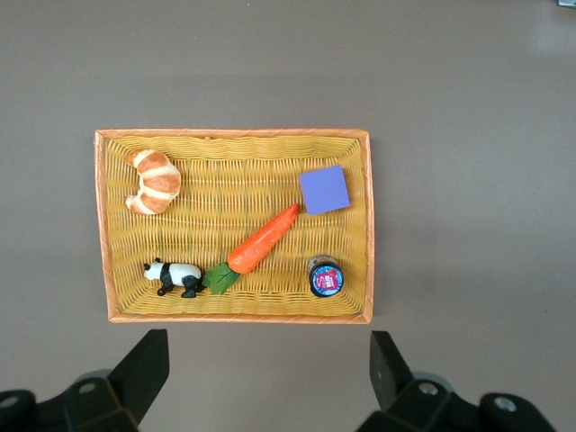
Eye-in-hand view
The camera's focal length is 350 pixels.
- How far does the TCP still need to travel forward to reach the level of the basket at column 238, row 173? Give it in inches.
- Roughly 16.0 in.
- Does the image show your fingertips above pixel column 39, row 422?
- Yes.
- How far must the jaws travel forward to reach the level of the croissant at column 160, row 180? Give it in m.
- Roughly 0.356 m ahead of the tips.
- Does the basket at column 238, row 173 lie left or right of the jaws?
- From what I can see, left.
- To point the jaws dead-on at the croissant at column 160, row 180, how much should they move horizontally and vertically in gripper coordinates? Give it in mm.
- You'd move 182 mm to the left and 89 mm up.
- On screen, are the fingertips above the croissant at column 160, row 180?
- No.
